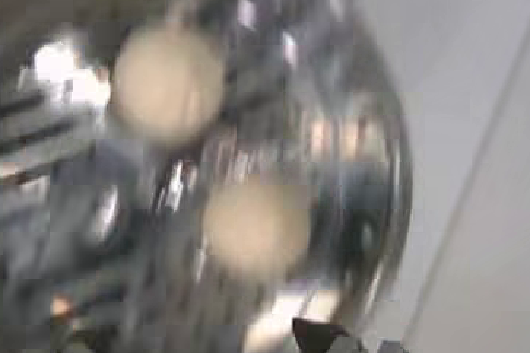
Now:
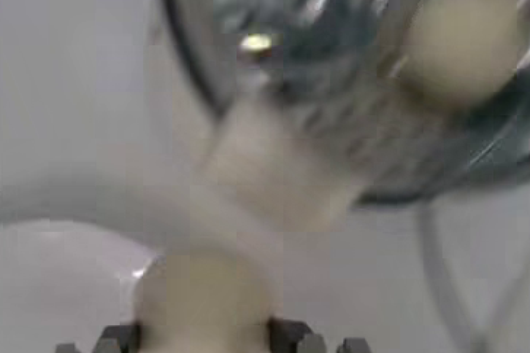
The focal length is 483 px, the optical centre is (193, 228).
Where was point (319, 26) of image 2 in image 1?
[114, 236]
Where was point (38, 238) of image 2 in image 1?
out of view
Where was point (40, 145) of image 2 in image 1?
out of view
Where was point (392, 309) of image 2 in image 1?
out of view
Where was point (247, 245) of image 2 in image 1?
out of view
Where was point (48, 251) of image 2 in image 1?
out of view
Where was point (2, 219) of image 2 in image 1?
out of view
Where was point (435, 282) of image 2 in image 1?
out of view
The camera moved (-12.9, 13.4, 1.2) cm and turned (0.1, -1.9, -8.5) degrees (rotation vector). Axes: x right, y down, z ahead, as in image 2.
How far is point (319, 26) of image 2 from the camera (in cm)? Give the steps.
Match in image 1: (114, 236)
Lens distortion: small
Without the rotation = (114, 236) rotated by (-0.1, 1.9, 8.5) degrees = (130, 226)
Parallax in y = 226 - 26 = 200 px
Pixels from centre = 226 - 228 = -2 px
Depth = (focal length * move down - pixels from centre * move ahead) / parallax = (483 * 13.4 - (-2) * 1.2) / 200 = (6472.2 - (-2.4)) / 200 = 6474.6 / 200 = 32.4 cm
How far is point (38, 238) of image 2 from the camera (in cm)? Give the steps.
Match in image 1: out of view, so can't triangulate
Estimated depth: about 40.1 cm
